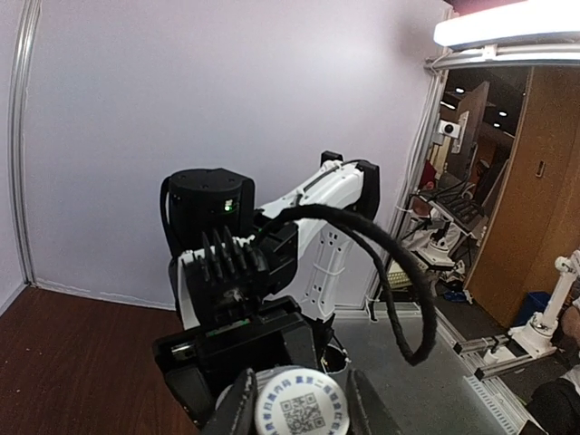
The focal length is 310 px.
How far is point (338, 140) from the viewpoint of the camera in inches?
27.24

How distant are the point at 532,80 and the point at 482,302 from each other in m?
2.23

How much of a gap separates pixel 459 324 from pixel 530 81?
2372 millimetres

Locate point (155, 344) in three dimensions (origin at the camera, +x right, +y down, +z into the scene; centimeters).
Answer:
(-8.8, 7.3, 16.5)

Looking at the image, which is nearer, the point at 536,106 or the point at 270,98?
the point at 270,98

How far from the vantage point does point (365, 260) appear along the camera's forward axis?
83.6 centimetres

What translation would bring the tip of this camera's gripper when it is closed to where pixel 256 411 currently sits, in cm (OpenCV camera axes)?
(-1.3, -0.2, -2.0)

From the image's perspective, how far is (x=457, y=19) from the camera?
458mm

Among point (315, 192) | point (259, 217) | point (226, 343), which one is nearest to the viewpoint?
point (226, 343)

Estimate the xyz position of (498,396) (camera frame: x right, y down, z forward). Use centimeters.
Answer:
(51.6, 43.5, 58.3)

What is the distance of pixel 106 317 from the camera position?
60.5cm

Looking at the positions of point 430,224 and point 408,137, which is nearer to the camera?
point 408,137

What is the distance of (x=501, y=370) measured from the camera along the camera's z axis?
2.172 feet

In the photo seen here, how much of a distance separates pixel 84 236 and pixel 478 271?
3.21 metres

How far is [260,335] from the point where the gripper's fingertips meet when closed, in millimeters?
82

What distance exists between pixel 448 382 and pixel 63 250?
1.04m

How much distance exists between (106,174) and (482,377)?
1.07 meters

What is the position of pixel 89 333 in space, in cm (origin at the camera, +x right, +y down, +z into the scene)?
(-46.2, 23.7, 53.9)

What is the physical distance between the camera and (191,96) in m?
0.59

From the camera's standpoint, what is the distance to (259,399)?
7.5cm

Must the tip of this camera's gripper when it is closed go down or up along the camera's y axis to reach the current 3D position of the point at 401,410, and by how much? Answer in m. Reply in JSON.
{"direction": "down", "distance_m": 0.332}

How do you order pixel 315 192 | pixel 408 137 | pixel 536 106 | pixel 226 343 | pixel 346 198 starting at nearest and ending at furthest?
1. pixel 226 343
2. pixel 315 192
3. pixel 346 198
4. pixel 408 137
5. pixel 536 106

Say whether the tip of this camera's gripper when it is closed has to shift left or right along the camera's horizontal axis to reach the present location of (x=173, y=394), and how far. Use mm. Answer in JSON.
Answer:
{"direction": "left", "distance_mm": 72}

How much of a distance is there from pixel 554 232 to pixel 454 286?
121.2cm

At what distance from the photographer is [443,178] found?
763mm

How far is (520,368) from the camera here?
692mm
